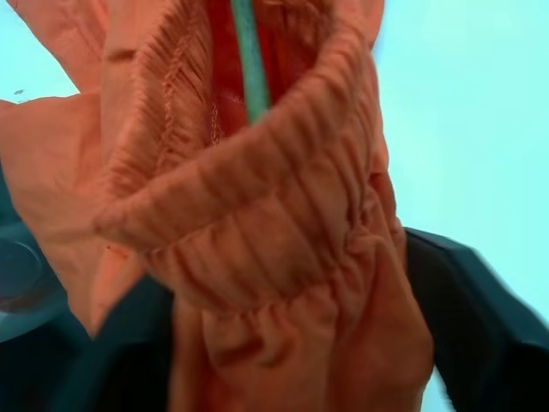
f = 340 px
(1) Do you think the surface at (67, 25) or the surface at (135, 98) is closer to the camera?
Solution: the surface at (135, 98)
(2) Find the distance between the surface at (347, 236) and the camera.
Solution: 2.6 inches
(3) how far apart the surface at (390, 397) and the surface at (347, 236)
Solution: 1.3 inches
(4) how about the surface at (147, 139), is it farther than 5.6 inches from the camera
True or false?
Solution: false
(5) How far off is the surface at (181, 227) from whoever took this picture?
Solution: 2.4 inches
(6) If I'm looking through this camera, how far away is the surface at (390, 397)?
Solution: 2.6 inches
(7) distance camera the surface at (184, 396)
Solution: 2.5 inches
